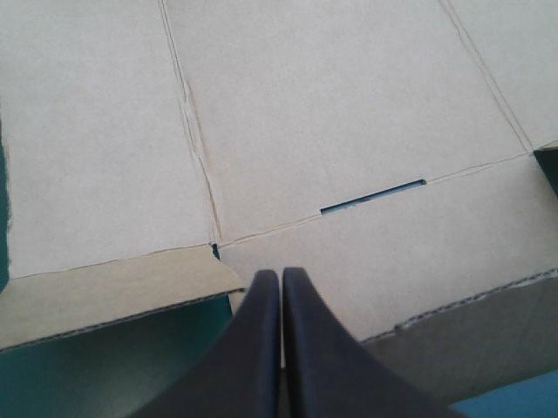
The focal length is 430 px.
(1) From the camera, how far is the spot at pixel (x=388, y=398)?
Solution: 6.1 cm.
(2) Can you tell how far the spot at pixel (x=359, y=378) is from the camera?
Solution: 6.8 cm.
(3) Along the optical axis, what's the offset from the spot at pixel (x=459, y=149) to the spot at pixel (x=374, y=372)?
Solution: -15.0 cm.
